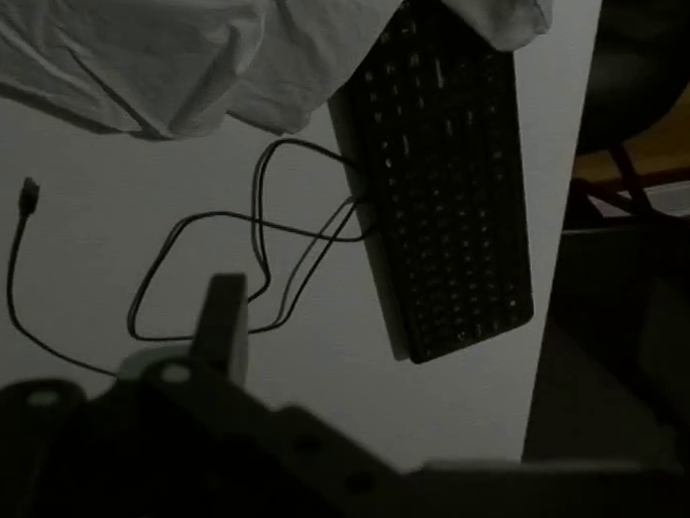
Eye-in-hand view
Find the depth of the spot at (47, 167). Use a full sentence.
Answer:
In this image, the depth of the spot at (47, 167) is roughly 58.6 centimeters.
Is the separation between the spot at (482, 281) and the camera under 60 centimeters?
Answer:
No
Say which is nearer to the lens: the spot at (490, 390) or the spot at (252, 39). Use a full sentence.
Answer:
The nearer to the camera, of the spot at (490, 390) and the spot at (252, 39), is the spot at (252, 39).
